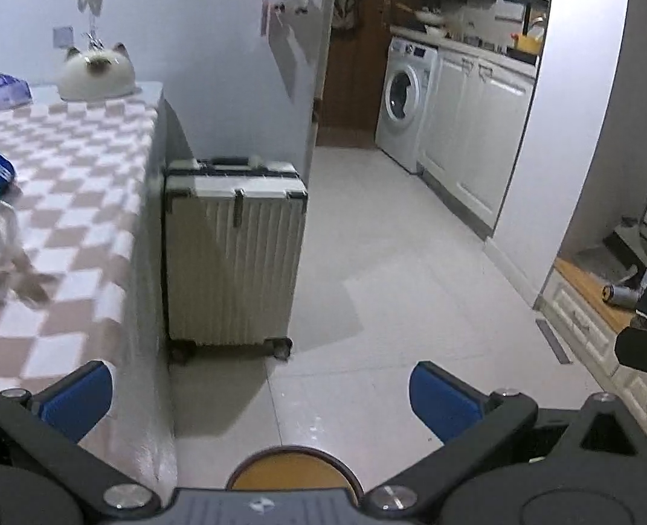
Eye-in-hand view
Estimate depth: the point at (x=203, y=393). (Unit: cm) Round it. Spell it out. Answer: one hundred eighteen centimetres
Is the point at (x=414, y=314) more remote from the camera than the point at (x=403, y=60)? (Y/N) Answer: N
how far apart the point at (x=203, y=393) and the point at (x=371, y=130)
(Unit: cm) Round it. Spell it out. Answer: two hundred eighty-one centimetres
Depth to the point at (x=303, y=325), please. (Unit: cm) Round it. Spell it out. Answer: one hundred fifty centimetres
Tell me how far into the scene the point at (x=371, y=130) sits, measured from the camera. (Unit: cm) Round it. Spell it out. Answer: three hundred forty-nine centimetres
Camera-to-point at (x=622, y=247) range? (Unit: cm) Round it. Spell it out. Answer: one hundred sixty centimetres
